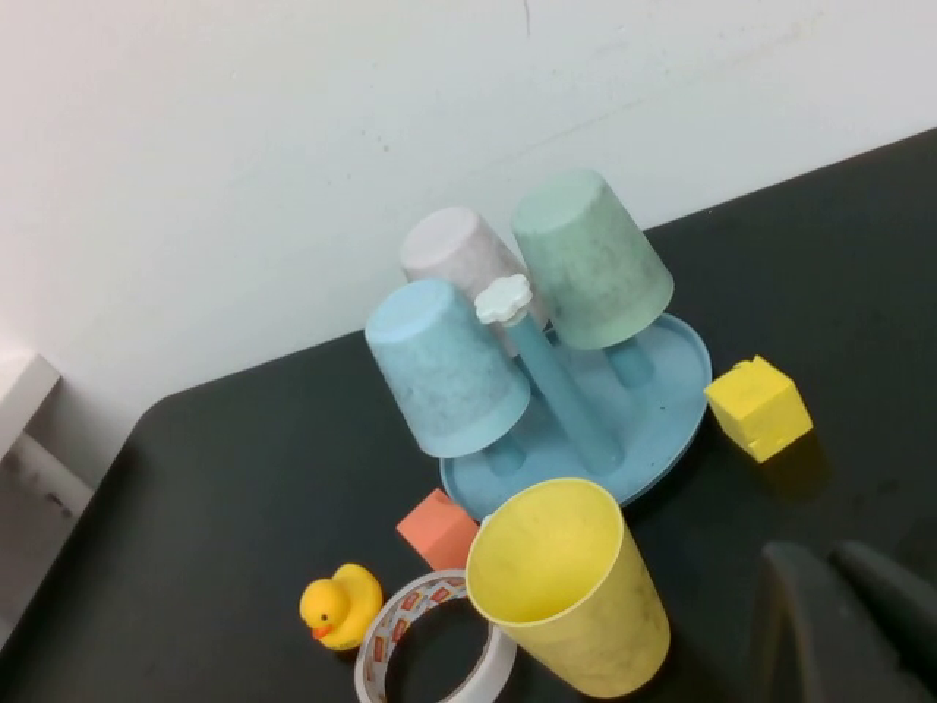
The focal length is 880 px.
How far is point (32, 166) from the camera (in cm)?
75.0
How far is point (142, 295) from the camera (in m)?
0.838
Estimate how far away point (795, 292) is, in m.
0.547
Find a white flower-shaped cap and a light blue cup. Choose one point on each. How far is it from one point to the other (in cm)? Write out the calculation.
White flower-shaped cap: pixel (502, 303), depth ≈ 43.5 cm
Light blue cup: pixel (460, 391), depth ≈ 46.7 cm
Gap across the image ≈ 4.9 cm
Depth gap = 46.7 − 43.5 = 3.2 cm
Straight-line distance = √(gap across the image² + depth gap²) = √(4.9² + 3.2²) = 5.9 cm
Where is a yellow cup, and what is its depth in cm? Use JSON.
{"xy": [558, 574], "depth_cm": 41.5}
